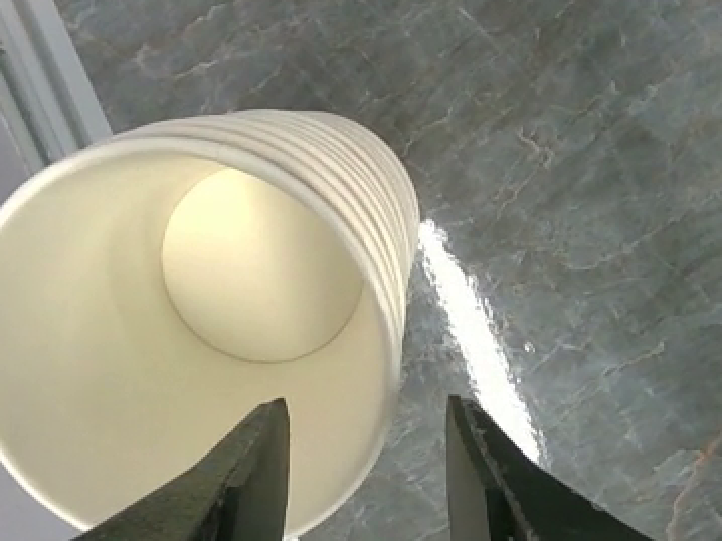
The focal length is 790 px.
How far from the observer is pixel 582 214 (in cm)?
39.8

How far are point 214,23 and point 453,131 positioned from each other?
0.433ft

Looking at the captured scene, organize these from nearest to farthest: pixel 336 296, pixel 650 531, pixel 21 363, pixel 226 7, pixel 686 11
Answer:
pixel 21 363 → pixel 336 296 → pixel 686 11 → pixel 226 7 → pixel 650 531

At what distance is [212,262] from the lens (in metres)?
0.241

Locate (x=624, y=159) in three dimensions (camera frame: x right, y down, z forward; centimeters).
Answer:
(13.0, -5.4, 39.0)

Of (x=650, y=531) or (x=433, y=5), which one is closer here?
(x=433, y=5)

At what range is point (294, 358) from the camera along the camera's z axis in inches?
9.64

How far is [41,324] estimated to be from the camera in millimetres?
182

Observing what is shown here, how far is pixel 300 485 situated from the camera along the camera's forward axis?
0.177 metres

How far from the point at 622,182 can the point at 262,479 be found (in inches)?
12.86

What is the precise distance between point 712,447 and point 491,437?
1.141ft

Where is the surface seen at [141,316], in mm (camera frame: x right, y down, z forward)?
(-62, 13, 225)

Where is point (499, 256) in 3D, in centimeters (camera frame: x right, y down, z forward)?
(7.2, -0.7, 40.8)

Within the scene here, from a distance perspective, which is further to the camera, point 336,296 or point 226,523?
point 336,296

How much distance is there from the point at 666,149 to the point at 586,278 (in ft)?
0.243

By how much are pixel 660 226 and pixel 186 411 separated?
274 mm

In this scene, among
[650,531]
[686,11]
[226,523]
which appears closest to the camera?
[226,523]

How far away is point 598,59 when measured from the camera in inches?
15.07

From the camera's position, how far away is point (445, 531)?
0.444 metres

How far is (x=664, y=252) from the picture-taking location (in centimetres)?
39.7

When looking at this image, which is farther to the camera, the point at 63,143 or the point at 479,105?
the point at 63,143

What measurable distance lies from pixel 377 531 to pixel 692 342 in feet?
0.670

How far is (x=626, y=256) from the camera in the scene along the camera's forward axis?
0.400 meters
